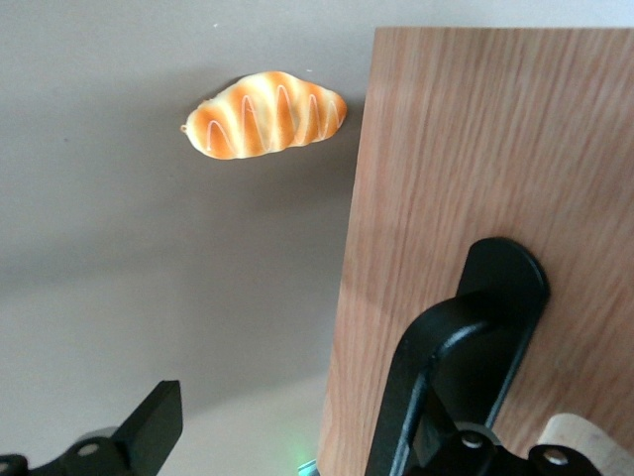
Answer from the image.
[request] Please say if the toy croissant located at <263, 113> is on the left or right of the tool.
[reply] Going by the photo, left.
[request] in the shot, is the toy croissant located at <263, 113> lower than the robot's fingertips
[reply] No.
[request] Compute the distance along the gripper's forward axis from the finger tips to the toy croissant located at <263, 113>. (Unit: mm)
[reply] It's 151 millimeters.
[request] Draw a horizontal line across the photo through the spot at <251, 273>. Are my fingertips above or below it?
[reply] The fingertips appear below the spot at <251, 273> in the photo.
